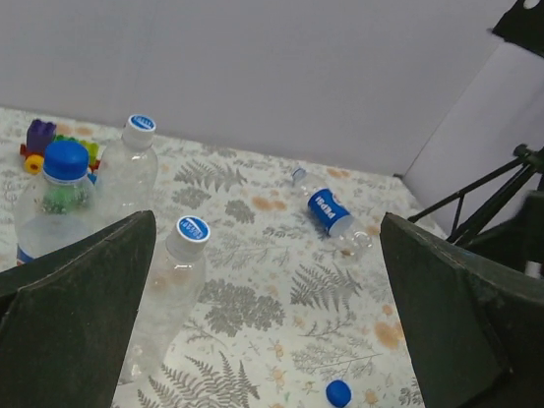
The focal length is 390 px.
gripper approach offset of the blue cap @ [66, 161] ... 105 mm.
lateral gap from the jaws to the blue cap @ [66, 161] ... 150 mm to the left.
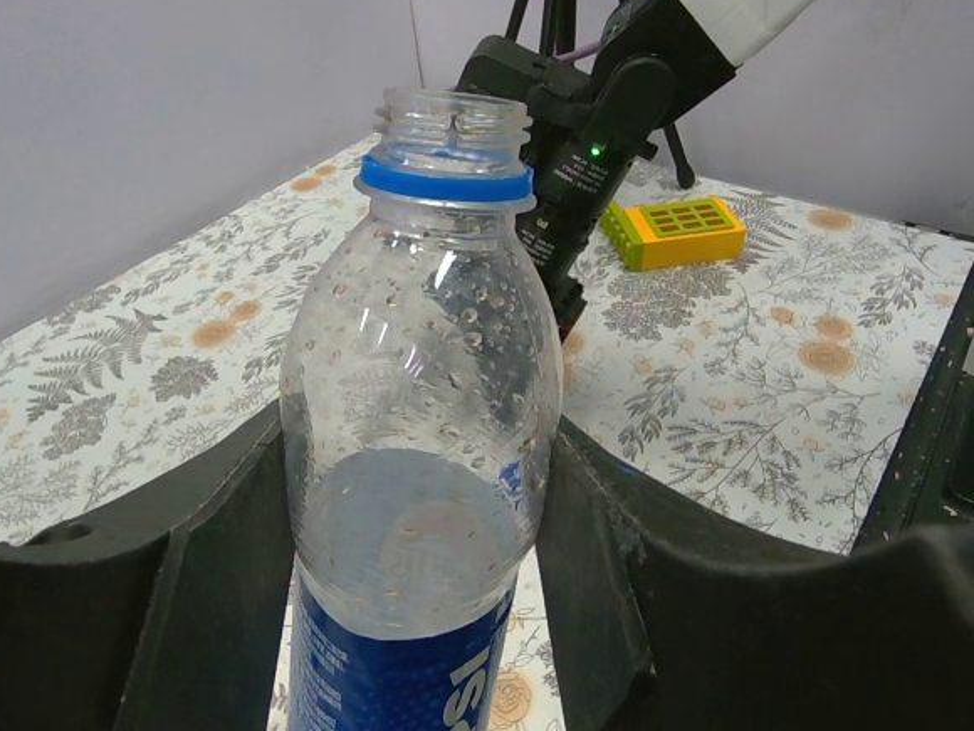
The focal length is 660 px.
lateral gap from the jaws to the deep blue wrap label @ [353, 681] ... 12 mm to the left.
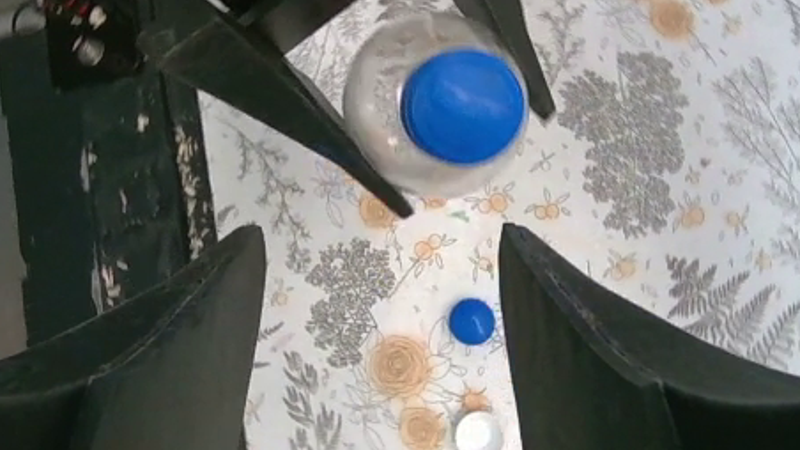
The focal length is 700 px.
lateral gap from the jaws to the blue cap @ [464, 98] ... 20 mm to the right.
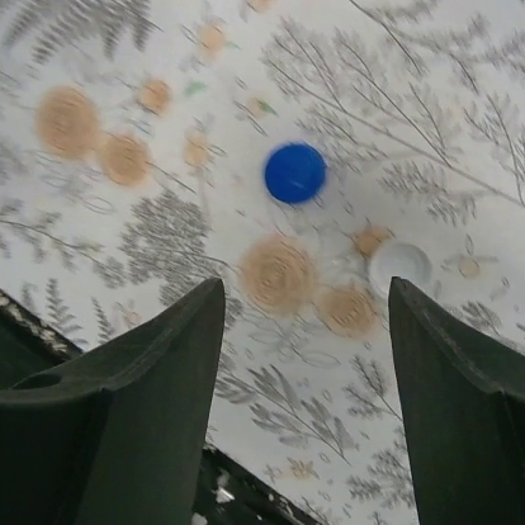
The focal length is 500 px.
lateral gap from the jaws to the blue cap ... 7 mm to the left.
